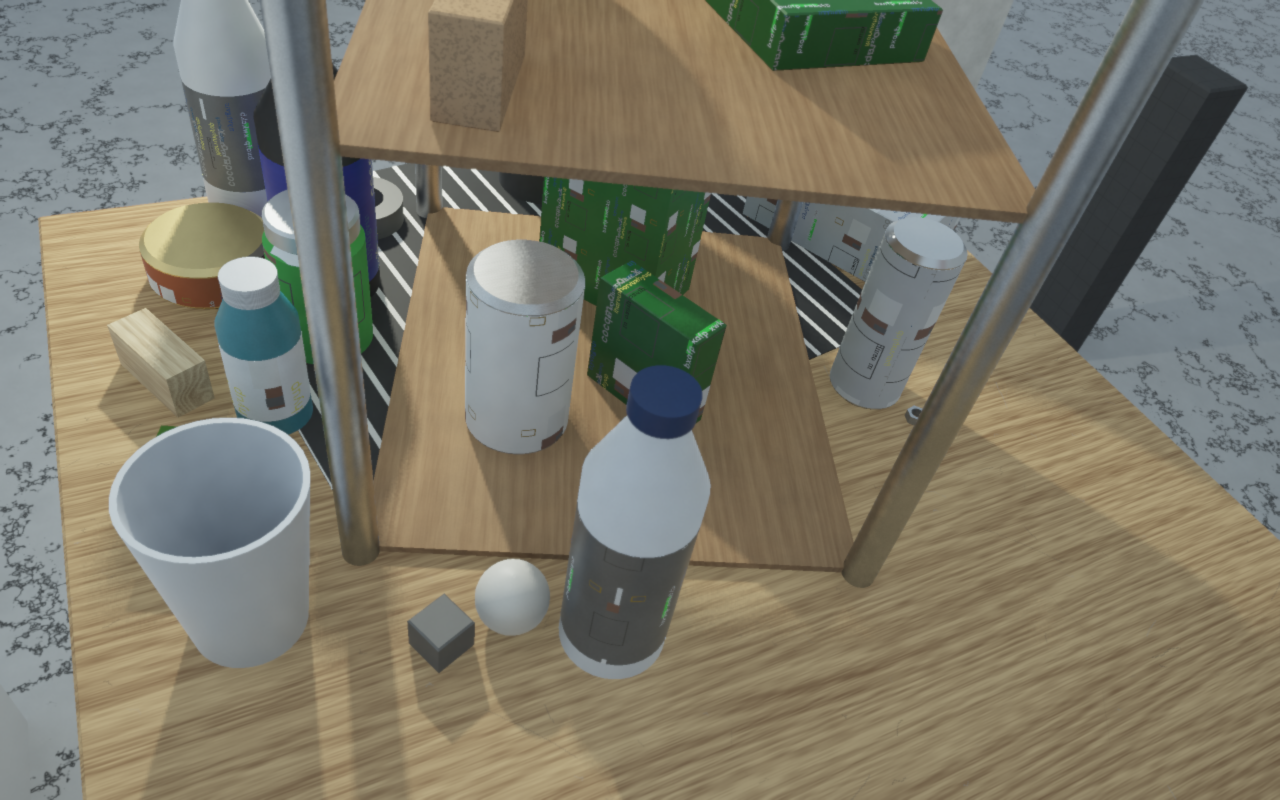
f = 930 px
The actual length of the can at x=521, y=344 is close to 5 inches.
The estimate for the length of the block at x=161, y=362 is 3 inches.
